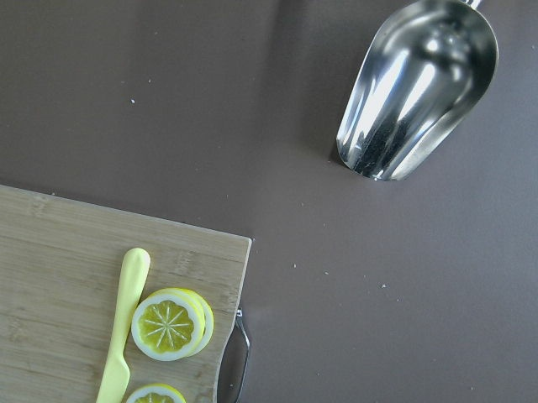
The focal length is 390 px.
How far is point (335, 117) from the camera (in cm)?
34.2
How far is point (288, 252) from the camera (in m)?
0.347
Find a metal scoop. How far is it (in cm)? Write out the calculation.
Pixel: (430, 62)
Opposite edges: (365, 59), (468, 111)
Size in pixels = √((468 − 365)² + (111 − 59)²) = 115 px
True size ≈ 9.1 cm
Depth = focal length × true size / size in pixels = 390 × 9.1 / 115 = 30.9 cm
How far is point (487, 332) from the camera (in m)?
0.344
